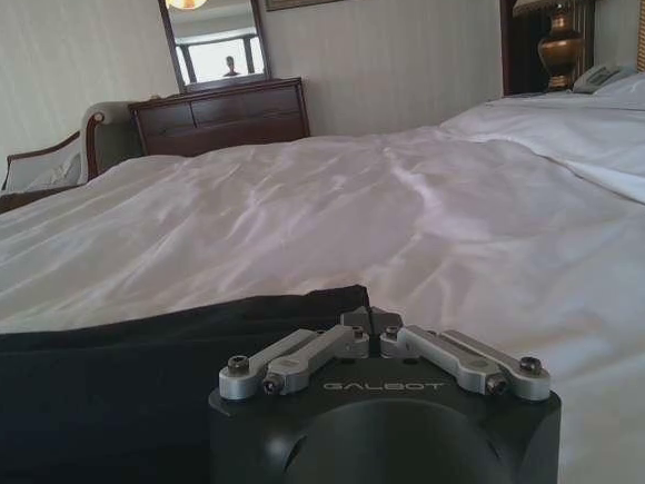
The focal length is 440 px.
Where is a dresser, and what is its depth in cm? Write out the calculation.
Location: (265, 111)
Endpoints: (139, 132), (305, 106)
Apparent size = √((305 − 139)² + (132 − 106)²) = 168 px
Real size ≈ 112.8 cm
Depth = focal length × real size / apparent size = 440 × 112.8 / 168 = 295.4 cm
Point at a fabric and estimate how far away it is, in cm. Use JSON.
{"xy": [536, 227], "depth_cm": 46.0}
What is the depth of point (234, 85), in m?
3.23
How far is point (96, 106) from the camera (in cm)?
265.1
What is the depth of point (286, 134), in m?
2.98
